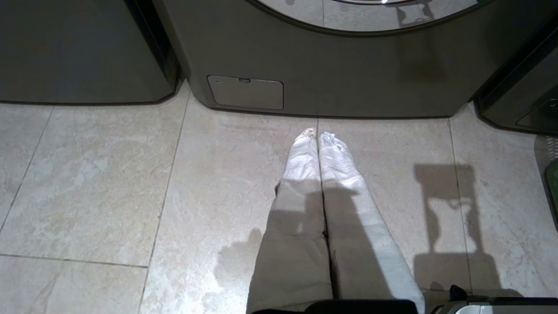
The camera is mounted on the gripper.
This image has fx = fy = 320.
**Depth to the spot at x=163, y=92, please. Roughly is fine. Write numbers in words.**
thirty-one inches

**Out of the spot at x=225, y=171 and the spot at x=266, y=21, which is closer in?**
the spot at x=266, y=21

**How far into the scene is the spot at x=454, y=237, counting from the camera? Roughly is fine. Write numbers in words.**
twenty-six inches

